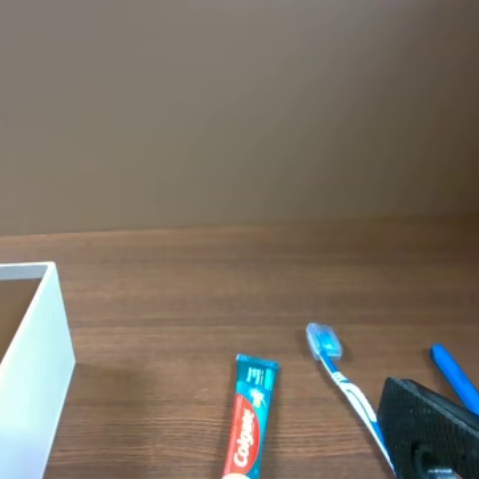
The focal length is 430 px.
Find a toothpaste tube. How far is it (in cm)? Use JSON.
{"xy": [257, 370], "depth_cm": 34.7}
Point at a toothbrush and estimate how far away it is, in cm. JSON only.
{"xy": [325, 345], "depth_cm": 37.2}
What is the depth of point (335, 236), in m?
0.586
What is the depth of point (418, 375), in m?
0.349
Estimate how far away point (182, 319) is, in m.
0.429
